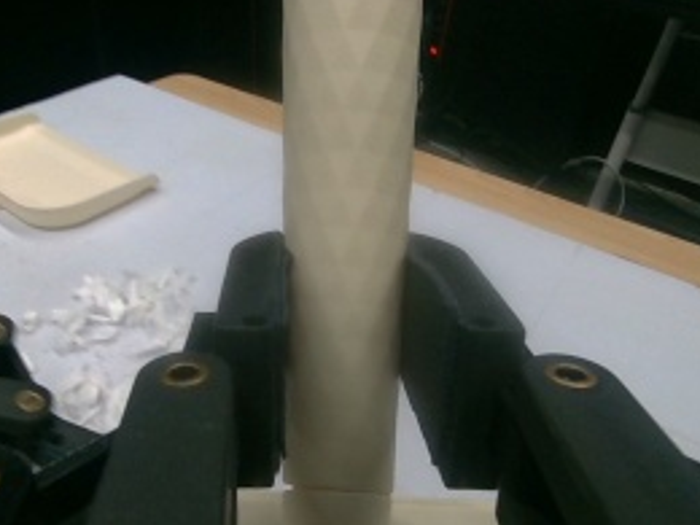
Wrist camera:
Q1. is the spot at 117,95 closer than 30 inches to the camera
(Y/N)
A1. Y

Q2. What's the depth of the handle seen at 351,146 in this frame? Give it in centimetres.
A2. 8.9

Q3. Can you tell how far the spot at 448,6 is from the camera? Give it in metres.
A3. 1.848

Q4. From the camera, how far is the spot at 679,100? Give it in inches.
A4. 59.4

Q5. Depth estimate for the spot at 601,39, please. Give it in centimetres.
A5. 157.3

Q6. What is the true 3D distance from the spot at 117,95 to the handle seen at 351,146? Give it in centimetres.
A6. 58.5

